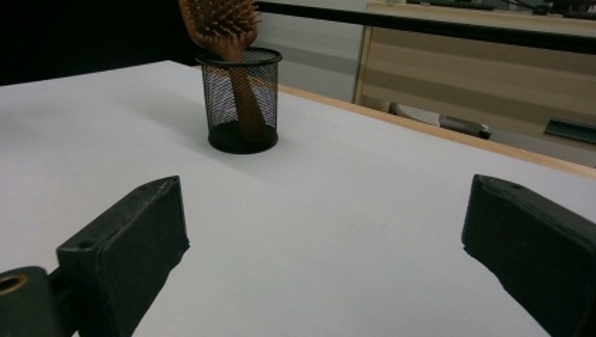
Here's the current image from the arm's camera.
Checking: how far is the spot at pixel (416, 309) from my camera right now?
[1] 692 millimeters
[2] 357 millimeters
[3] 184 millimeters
[3]
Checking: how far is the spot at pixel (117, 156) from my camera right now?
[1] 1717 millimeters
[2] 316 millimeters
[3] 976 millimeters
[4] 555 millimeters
[2]
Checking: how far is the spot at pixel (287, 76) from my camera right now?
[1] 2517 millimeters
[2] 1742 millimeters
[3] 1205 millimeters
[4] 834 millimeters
[2]
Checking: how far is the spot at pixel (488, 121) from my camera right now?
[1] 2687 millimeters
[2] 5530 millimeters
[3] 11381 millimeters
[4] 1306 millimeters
[4]
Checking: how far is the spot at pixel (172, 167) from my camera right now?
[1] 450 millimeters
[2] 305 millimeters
[2]
